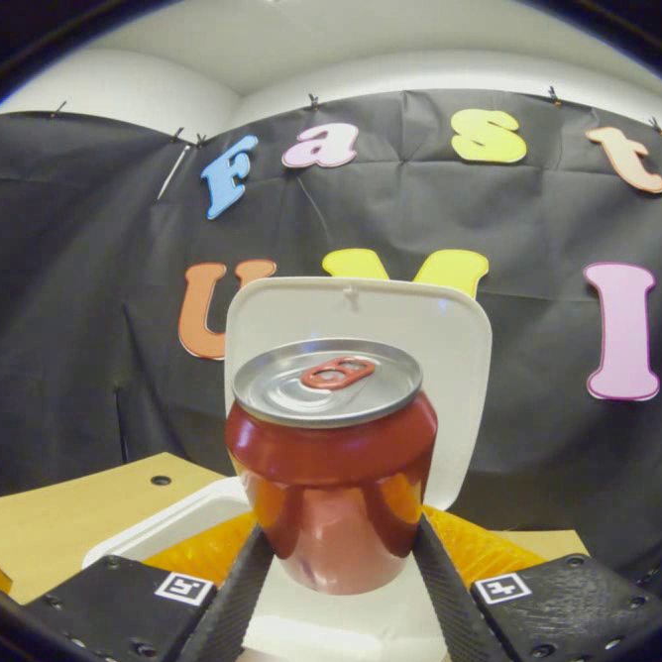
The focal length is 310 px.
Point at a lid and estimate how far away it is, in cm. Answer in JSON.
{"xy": [318, 383], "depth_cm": 8.8}
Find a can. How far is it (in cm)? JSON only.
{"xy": [331, 424], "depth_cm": 7.5}
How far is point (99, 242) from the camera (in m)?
0.796
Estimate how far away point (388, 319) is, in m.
0.206
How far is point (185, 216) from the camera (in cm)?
87.0
